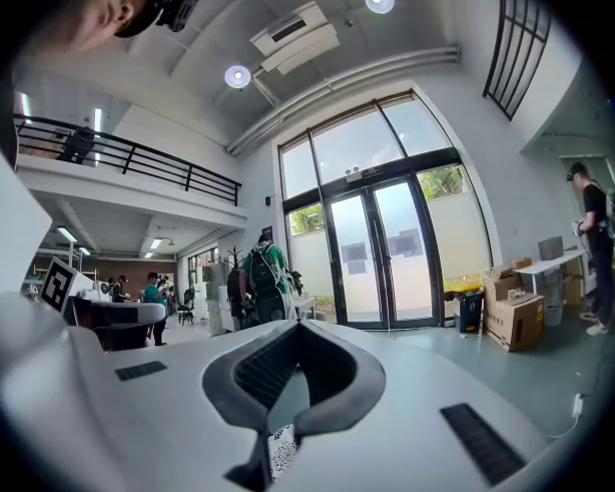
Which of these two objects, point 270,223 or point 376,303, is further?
point 270,223

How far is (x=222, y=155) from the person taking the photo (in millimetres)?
3176

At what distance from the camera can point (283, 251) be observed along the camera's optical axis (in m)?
2.854

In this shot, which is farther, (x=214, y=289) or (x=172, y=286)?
(x=172, y=286)

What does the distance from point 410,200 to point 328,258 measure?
63.60 inches

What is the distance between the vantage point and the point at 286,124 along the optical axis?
2932mm

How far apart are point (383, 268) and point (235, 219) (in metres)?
2.977

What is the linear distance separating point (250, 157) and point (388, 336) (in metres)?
4.686

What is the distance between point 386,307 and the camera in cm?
206.8

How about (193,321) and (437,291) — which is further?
(193,321)

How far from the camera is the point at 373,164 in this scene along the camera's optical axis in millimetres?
2310

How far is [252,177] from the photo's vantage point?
129.55 inches

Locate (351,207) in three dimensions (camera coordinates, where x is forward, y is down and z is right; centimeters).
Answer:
(247.1, -64.4, 74.1)

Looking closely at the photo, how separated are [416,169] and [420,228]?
0.936 metres

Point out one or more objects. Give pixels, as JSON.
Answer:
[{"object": "printed cushion", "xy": [278, 450]}]

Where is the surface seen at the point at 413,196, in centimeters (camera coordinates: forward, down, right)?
(197.9, -73.8, 161.0)

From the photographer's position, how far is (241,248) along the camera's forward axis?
328.1cm

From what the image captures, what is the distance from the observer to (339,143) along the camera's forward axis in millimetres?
2644
